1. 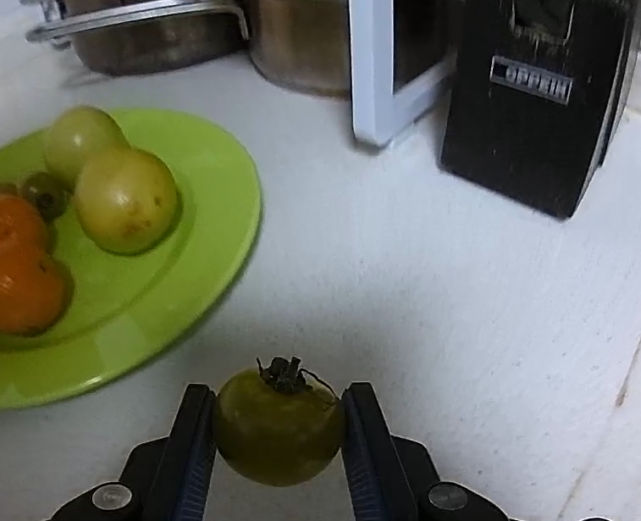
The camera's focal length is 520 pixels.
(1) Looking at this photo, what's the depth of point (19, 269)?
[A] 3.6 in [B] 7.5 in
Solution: [B]
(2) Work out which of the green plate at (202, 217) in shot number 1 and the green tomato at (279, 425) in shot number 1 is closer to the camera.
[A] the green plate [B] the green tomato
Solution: [B]
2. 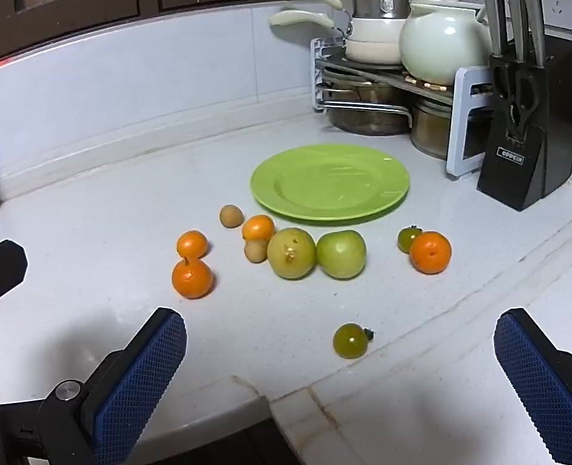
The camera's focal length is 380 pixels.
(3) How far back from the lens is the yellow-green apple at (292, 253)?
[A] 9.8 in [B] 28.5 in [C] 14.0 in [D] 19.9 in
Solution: [C]
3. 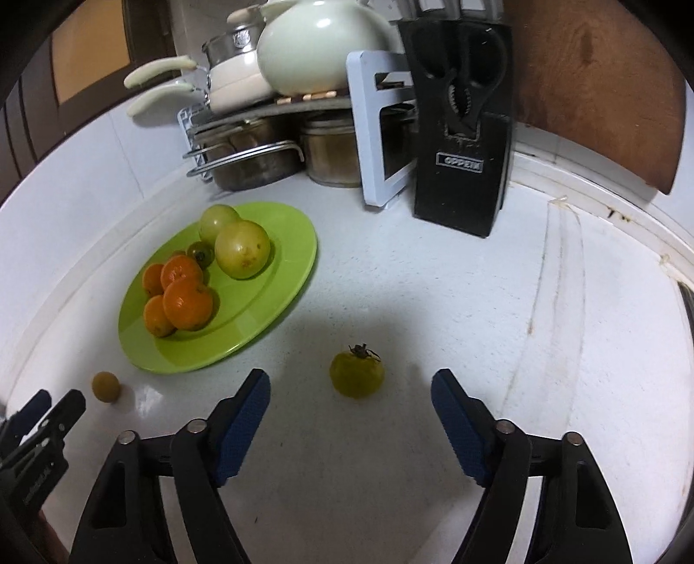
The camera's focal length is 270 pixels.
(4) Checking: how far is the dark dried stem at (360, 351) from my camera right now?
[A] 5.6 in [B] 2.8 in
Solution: [A]
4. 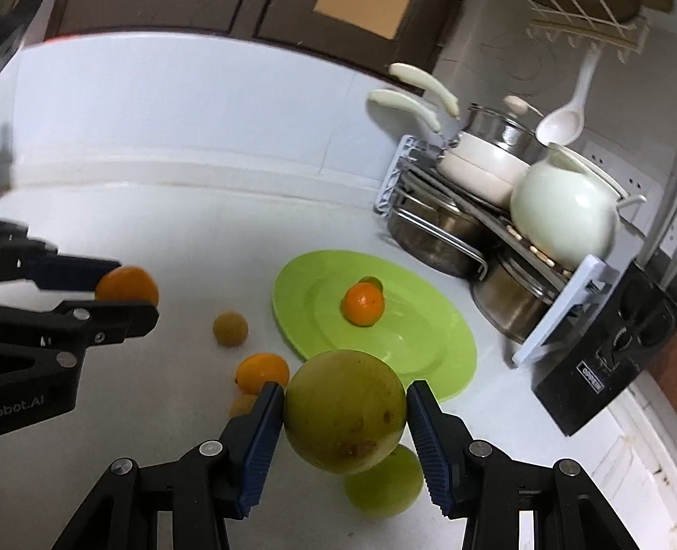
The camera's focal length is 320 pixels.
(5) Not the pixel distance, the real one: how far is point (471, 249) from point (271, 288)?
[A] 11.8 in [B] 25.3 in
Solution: [A]
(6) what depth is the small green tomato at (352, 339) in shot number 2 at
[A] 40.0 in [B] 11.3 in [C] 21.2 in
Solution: [B]
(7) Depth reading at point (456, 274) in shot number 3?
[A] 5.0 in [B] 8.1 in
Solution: [B]
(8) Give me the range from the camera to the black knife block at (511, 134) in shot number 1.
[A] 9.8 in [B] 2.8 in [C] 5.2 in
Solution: [A]
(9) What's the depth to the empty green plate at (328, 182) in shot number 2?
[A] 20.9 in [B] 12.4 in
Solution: [A]
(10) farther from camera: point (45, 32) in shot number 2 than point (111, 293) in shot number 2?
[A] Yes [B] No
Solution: [A]
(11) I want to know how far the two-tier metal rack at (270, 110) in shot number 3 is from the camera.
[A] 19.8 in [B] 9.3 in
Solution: [B]
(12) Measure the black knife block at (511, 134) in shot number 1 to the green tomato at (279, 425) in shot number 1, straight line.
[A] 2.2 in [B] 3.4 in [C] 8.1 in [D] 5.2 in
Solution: [C]
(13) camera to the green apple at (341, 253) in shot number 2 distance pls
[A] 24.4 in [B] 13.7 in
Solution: [B]
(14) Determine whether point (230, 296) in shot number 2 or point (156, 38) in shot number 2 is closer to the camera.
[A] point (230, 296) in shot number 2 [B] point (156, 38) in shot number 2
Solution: [A]
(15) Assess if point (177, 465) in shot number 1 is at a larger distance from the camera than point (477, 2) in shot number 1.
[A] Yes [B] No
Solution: [B]
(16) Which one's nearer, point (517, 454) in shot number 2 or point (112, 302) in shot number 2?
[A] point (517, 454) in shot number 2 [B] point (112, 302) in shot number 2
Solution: [A]
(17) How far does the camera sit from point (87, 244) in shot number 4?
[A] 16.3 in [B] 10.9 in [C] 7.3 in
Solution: [B]
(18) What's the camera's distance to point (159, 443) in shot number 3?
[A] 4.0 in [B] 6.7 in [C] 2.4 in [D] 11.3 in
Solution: [C]
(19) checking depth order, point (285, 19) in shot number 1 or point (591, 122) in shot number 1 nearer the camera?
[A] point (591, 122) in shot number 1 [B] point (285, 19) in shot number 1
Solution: [A]
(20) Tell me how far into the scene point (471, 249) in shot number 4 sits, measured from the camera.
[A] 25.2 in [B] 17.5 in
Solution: [B]
